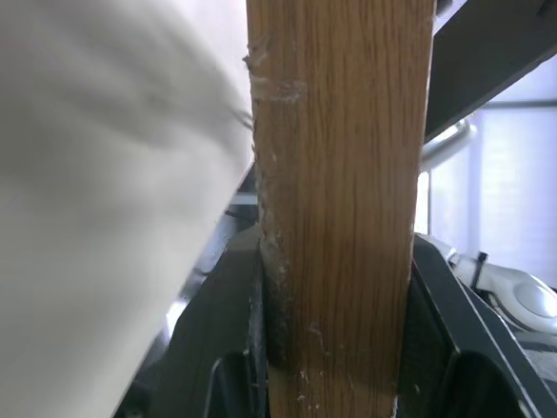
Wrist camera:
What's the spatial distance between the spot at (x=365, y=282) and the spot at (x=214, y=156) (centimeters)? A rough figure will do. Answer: ~19 cm
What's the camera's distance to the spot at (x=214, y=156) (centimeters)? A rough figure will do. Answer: That's 24 cm.
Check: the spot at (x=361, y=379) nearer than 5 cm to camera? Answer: Nope
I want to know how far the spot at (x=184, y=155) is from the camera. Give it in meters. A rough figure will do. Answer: 0.20 m or so.
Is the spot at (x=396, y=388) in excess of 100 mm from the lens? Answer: Nope
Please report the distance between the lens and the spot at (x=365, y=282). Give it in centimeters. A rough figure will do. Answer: Depth: 7 cm.
